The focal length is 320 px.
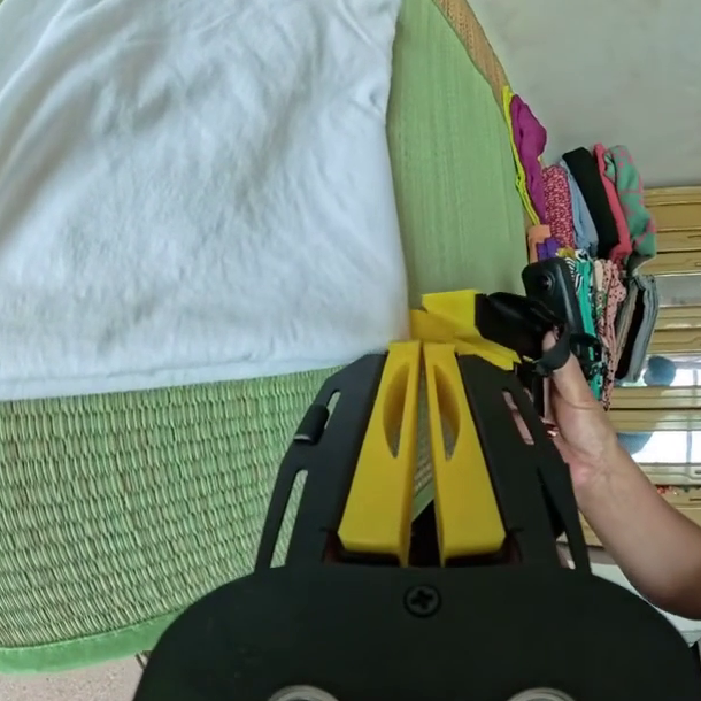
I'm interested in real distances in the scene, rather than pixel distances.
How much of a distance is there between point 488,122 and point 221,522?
0.741m

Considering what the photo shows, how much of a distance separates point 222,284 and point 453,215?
30.5 centimetres

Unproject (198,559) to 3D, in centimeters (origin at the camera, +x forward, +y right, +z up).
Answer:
(12.5, -7.5, -9.2)

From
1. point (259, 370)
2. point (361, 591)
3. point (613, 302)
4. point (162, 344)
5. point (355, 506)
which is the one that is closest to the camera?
point (361, 591)

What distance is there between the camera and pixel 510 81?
0.758 m

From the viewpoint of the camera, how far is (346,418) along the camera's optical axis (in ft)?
0.302

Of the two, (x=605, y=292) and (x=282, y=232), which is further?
(x=605, y=292)

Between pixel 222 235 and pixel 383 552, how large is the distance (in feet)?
0.452

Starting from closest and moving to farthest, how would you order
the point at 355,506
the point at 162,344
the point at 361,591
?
the point at 361,591 → the point at 355,506 → the point at 162,344

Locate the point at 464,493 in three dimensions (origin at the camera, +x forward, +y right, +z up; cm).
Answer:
(6.8, 2.5, -3.3)

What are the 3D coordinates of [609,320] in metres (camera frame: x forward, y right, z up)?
(0.632, 0.635, 0.082)

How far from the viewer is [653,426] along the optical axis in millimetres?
1055

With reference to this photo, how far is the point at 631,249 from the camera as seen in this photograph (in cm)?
85.3

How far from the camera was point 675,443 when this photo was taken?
979 millimetres

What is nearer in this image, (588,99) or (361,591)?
(361,591)

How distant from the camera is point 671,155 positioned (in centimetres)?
79.2

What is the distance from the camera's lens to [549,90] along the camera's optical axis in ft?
2.446

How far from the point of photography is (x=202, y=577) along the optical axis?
12.3cm

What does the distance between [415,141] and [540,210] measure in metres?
0.713

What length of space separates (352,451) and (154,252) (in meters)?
0.109

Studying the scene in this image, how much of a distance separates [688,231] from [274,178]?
1824 mm

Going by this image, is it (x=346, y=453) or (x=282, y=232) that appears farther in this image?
(x=282, y=232)

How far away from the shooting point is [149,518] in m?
0.115
